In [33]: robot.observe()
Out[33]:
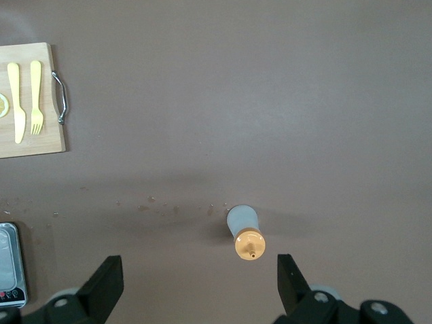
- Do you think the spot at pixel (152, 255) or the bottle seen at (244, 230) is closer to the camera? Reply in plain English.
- Closer: the bottle seen at (244, 230)
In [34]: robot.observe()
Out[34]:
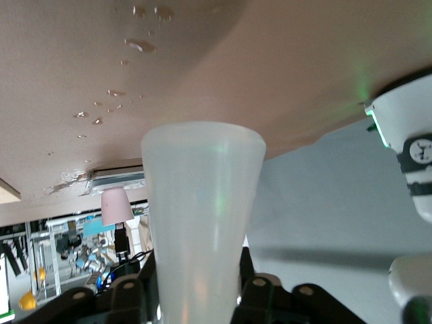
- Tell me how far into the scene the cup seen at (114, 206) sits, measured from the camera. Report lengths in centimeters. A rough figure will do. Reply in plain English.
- The depth is 62 cm.
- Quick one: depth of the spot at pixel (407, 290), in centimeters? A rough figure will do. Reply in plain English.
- 42 cm, roughly.
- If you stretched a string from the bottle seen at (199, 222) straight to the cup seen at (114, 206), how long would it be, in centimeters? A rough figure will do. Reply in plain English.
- Roughly 55 cm in a straight line.
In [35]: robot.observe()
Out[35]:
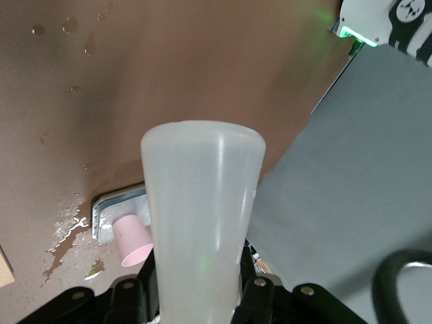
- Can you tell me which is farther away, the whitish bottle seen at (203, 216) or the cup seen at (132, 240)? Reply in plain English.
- Looks like the cup.
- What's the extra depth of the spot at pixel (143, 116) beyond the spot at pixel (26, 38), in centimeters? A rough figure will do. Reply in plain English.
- Looks like 17 cm.
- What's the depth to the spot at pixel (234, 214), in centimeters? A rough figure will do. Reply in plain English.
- 13 cm from the camera.
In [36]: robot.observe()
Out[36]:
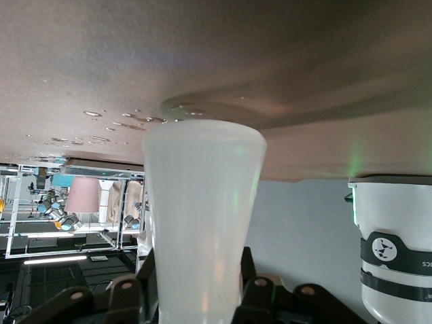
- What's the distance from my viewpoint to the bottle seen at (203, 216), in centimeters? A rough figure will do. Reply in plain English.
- I'd estimate 12 cm.
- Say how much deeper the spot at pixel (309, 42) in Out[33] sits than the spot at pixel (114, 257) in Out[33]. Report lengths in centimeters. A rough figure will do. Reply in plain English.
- My estimate is 42 cm.
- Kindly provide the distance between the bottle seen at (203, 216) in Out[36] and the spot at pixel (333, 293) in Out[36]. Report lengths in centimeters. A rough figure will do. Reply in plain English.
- roughly 151 cm
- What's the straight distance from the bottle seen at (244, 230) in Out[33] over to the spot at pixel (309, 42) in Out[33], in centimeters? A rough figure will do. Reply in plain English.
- Close to 43 cm.
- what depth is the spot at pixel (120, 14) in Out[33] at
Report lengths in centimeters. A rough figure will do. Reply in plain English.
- I'd estimate 58 cm.
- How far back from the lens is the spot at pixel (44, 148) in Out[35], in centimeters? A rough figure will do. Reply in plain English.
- That's 36 cm.
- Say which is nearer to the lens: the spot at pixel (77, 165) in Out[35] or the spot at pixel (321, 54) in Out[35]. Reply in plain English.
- It's the spot at pixel (77, 165) in Out[35].
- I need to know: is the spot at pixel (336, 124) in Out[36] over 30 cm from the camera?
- No.
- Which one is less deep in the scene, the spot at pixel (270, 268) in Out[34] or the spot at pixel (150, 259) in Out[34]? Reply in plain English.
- That would be the spot at pixel (150, 259) in Out[34].
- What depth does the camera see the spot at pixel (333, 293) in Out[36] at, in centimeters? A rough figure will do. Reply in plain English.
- Around 134 cm.
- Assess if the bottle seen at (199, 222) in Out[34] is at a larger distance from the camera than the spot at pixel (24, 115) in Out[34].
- No.
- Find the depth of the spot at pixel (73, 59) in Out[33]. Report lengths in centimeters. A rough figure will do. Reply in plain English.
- Depth: 58 cm.
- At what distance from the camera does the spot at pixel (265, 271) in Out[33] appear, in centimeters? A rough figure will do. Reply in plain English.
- Around 62 cm.
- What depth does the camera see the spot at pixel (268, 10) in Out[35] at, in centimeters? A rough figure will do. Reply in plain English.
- Maybe 41 cm.
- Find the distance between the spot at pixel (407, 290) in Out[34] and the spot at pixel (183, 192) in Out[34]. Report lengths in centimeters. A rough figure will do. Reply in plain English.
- Around 48 cm, point to point.
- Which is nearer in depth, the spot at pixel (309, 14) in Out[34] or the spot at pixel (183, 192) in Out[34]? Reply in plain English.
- The spot at pixel (183, 192) in Out[34] sits closer.
